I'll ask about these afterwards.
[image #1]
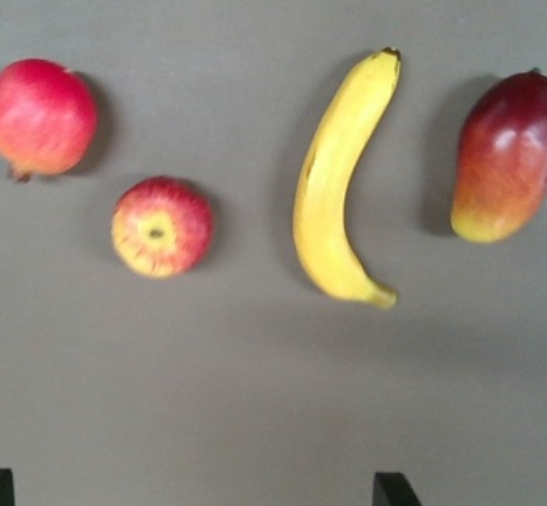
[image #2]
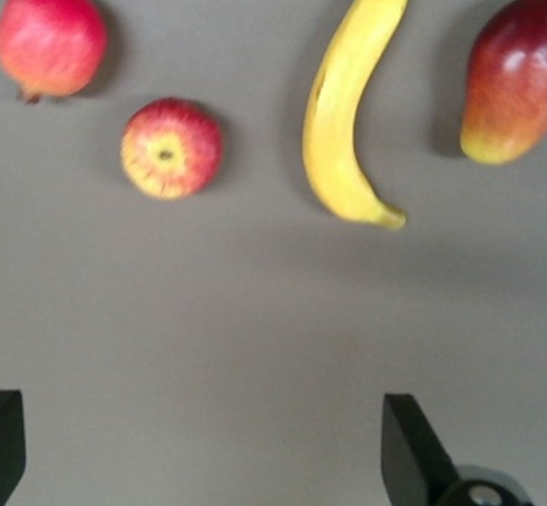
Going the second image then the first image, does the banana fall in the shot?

Yes

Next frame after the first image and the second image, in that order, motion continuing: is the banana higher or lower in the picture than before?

Higher

